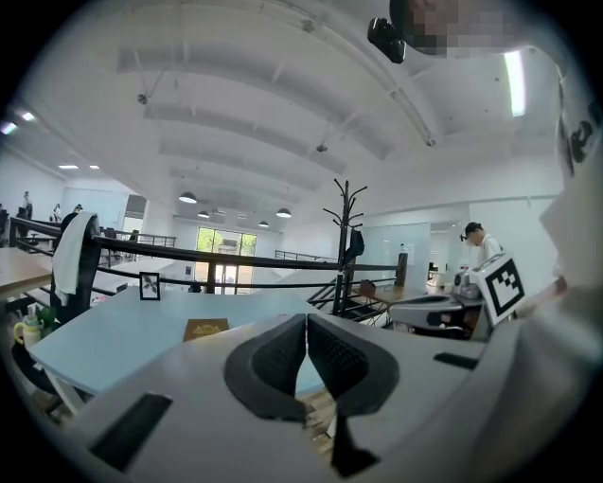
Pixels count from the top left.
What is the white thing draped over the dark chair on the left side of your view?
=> It looks like a white cloth or garment.
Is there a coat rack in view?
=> Yes, there is.
Is pixel [302, 192] nearer the camera than pixel [304, 133] is?
=> no
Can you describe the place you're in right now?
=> I'm in a bright, open indoor space with white walls, a high white ceiling and dark railings. A light blue table with a few items on it is in front of me, and a dark coat rack stands beyond it. A person in a white top is over on the right, and there are windows with greenery outside in the distance.
Determine whether pixel [360, 152] or the brown book near [205, 329] is closer to the camera. Reply in plain English.
=> Going with the brown book near [205, 329].
